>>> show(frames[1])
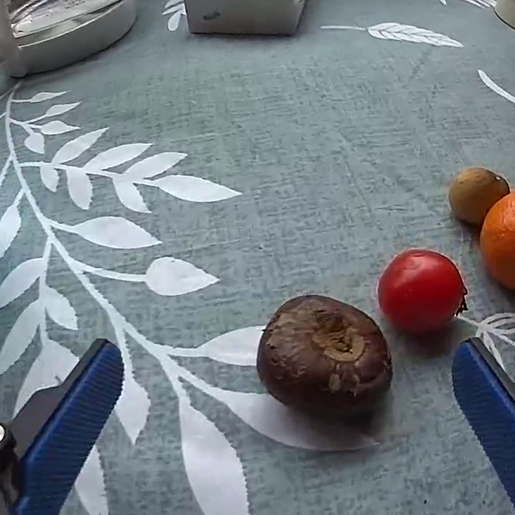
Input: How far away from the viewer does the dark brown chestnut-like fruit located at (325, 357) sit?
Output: 119 millimetres
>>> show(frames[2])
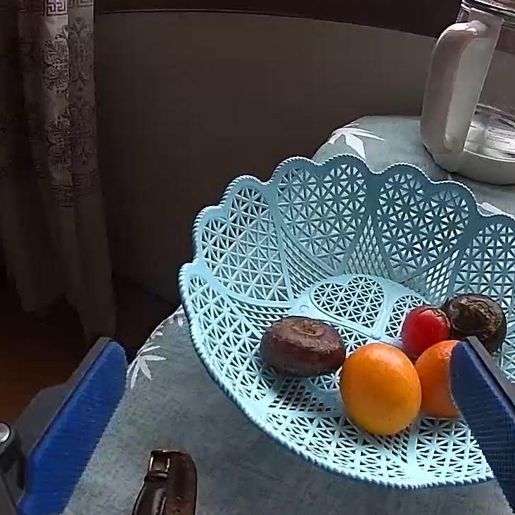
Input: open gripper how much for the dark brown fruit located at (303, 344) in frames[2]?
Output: 42 millimetres
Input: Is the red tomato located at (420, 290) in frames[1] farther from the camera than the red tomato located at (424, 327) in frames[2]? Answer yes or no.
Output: no
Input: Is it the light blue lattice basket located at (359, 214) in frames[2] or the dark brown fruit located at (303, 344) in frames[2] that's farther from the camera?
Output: the light blue lattice basket
